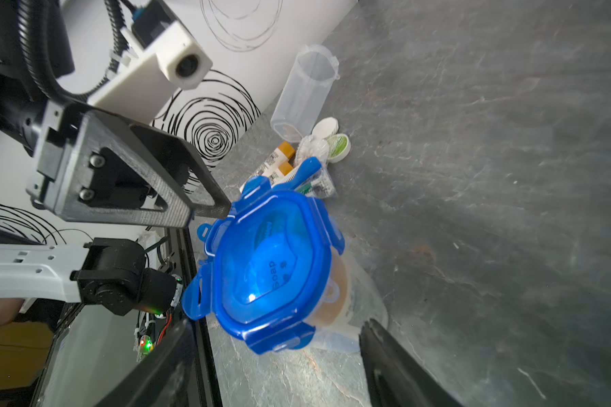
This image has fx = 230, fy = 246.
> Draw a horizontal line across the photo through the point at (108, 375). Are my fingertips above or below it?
In the photo, the fingertips are above the point at (108, 375).
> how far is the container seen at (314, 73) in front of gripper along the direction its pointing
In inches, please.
The container seen at (314, 73) is 16.2 in ahead.
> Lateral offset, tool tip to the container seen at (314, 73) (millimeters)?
65 mm right to line up with the container seen at (314, 73).
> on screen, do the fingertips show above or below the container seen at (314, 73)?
In the image, the fingertips are below the container seen at (314, 73).
